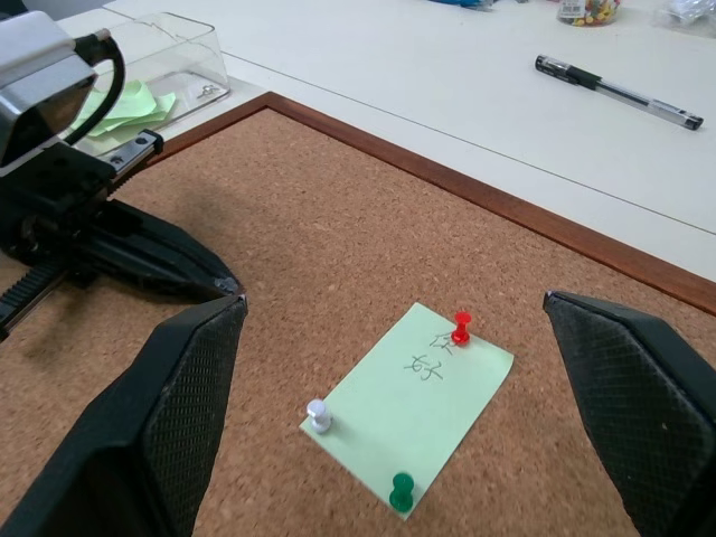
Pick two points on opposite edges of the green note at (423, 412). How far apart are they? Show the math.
Actual size ≈ 5.0 cm
Edges: (355, 365), (461, 439)
Apparent size = √((461 − 355)² + (439 − 365)²) = 129 px
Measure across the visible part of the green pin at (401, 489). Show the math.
Actual size ≈ 1.3 cm
Edges: (401, 472), (401, 512)
Apparent size = 512 − 472 = 40 px
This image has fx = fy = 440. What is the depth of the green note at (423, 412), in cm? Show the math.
Distance = focal length × actual size / apparent size = 440 × 5.0 / 129 = 17.1 cm
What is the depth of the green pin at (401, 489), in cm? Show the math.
Distance = focal length × actual size / apparent size = 440 × 1.3 / 40 = 14.3 cm
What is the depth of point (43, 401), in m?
0.186
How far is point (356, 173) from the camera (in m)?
0.280
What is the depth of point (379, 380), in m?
0.180
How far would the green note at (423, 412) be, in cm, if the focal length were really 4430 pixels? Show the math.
Distance = focal length × actual size / apparent size = 4430 × 5.0 / 129 = 171.7 cm
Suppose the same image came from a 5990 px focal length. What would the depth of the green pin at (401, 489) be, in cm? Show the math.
Distance = focal length × actual size / apparent size = 5990 × 1.3 / 40 = 194.7 cm
